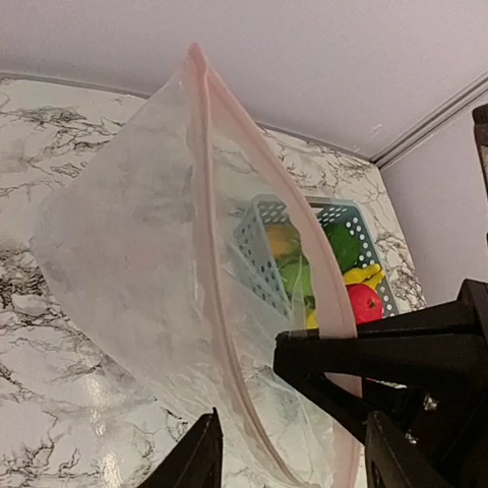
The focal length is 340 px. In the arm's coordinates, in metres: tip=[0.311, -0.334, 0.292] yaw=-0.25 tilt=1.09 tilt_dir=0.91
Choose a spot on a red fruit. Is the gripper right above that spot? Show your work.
Red fruit: at (366, 302)
Spot straight below the gripper: (125, 417)
Error right in the image ≈ 0.260 m
Error up in the image ≈ 0.155 m
Image right, in the arm's axes = (cos(yaw), sin(yaw)) = (cos(-0.25), sin(-0.25)) = (0.969, -0.247)
Image up, in the arm's axes = (-sin(yaw), cos(yaw)) = (0.247, 0.969)
Move = error right * image right + error up * image up = 0.260 * (0.969, -0.247) + 0.155 * (0.247, 0.969) = (0.290, 0.086) m
New position = tip + move = (0.311, -0.334) + (0.290, 0.086) = (0.601, -0.248) m
Length of the move = sqrt(0.290^2 + 0.086^2) = 0.302 m
Lined up (within 0.02 m)? 0.302 >= 0.02, so no
